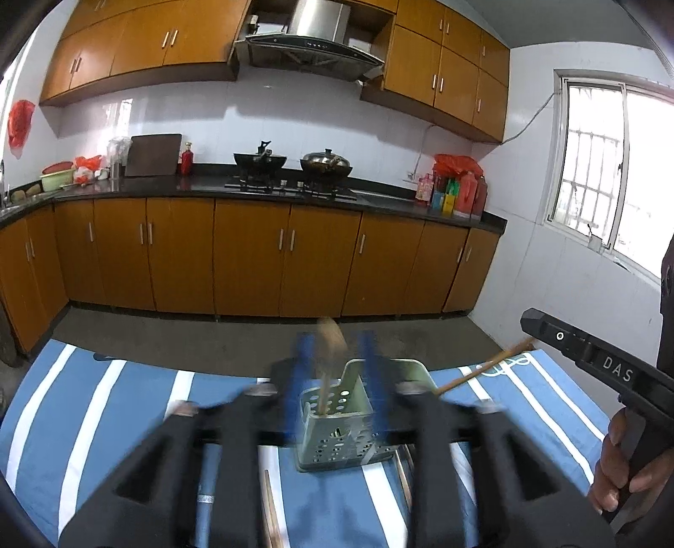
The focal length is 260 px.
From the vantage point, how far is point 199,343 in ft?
3.982

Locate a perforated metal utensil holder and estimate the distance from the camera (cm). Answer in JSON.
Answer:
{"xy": [337, 426], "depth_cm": 20.0}

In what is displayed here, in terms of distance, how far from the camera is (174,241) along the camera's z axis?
1.137 m

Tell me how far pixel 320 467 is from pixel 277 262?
3.862 feet

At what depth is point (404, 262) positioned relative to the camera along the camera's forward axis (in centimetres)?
156.2

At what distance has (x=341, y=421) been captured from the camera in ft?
0.640

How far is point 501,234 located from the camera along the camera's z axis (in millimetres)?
1687

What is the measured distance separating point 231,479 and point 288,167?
1824 millimetres

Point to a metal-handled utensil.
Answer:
(204, 502)

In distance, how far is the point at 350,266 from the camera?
1477 millimetres

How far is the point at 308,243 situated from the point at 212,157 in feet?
3.092

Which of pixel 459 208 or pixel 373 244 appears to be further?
pixel 459 208

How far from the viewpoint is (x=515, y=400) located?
1.280 ft

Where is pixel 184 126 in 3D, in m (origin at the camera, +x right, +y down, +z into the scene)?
(-1.028, -0.993, 1.331)

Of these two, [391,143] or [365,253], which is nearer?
[365,253]

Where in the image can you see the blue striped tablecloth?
(105, 405)

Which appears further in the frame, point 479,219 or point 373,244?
point 479,219

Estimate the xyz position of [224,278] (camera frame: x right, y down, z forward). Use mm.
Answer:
(-598, 28, 1307)

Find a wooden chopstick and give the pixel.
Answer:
(327, 363)

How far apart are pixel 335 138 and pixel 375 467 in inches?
72.39

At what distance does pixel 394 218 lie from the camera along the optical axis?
4.651 ft
